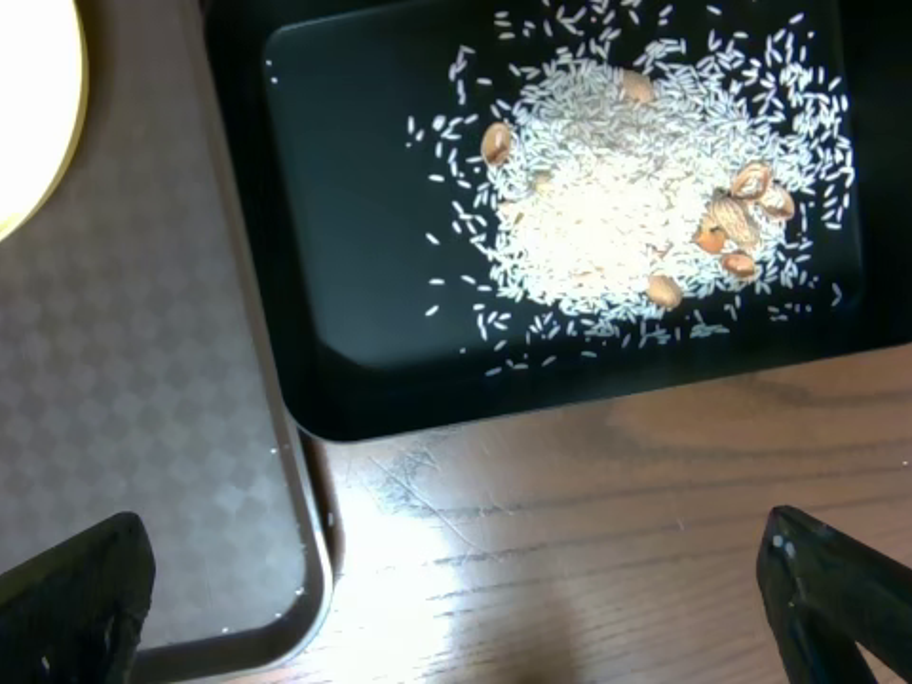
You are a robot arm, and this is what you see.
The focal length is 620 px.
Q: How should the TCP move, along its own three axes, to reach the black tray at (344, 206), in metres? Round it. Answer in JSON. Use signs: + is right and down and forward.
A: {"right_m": -0.04, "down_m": -0.01, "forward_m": 0.20}
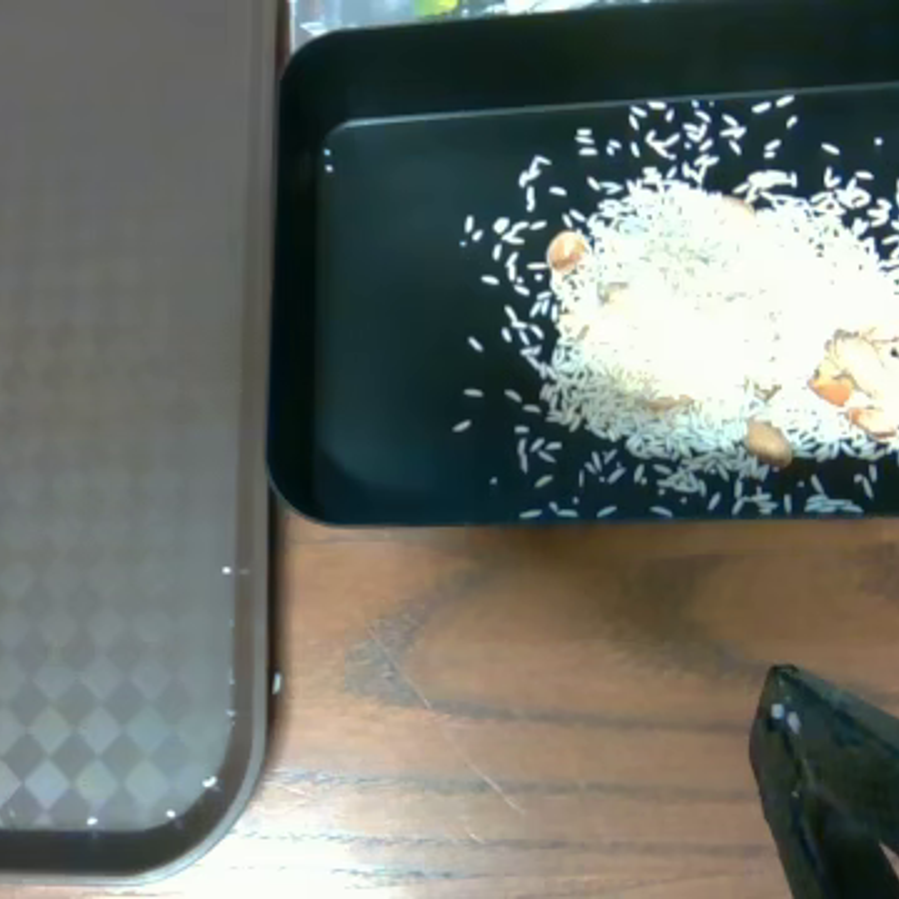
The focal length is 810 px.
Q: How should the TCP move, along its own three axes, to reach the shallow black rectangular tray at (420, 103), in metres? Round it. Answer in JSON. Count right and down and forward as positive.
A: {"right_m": 0.03, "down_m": -0.06, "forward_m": 0.28}
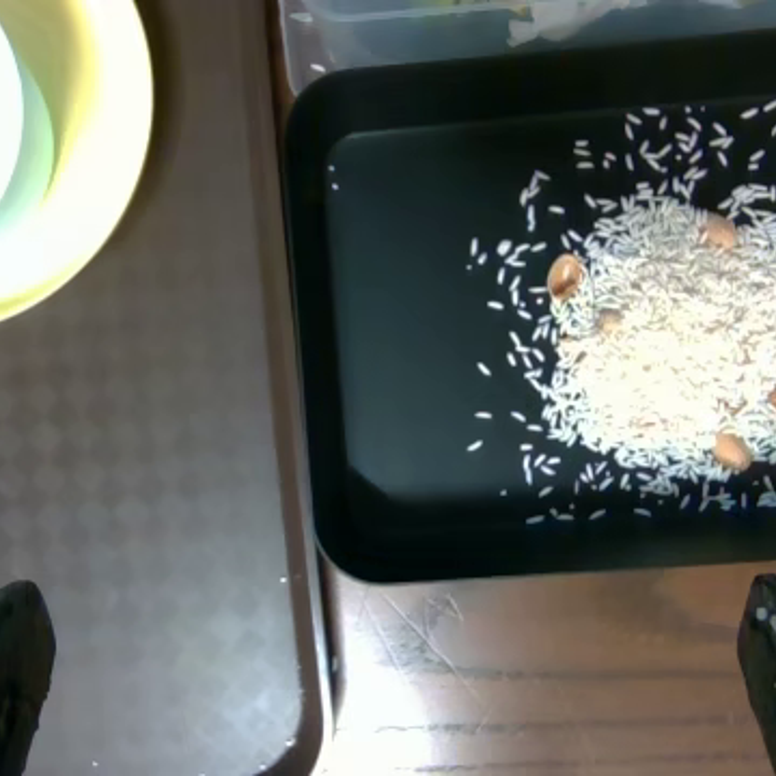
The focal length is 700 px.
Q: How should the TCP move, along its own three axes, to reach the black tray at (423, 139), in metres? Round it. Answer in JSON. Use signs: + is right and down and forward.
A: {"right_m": 0.02, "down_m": -0.04, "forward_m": 0.23}
